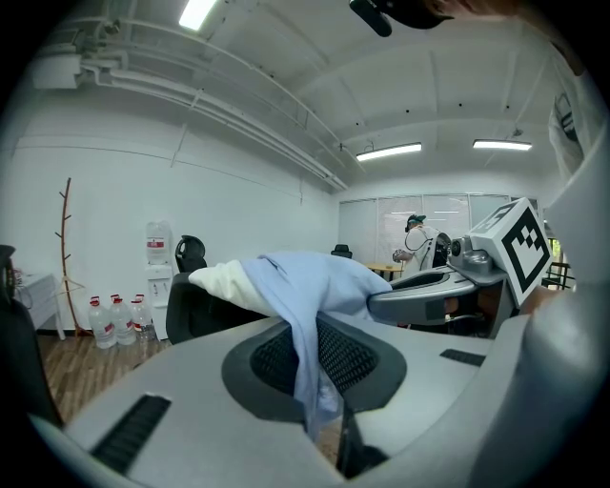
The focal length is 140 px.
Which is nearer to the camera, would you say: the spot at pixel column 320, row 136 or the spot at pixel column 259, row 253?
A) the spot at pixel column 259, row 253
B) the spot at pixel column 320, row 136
A

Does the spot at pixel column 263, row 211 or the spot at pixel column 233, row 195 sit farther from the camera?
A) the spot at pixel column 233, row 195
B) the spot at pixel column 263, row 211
B

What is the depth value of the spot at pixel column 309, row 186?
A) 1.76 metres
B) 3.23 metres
B

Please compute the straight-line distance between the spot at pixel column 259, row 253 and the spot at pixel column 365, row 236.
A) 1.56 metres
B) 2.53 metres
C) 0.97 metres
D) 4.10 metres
B

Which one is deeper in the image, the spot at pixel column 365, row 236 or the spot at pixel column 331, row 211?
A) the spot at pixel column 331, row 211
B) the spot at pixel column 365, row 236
A

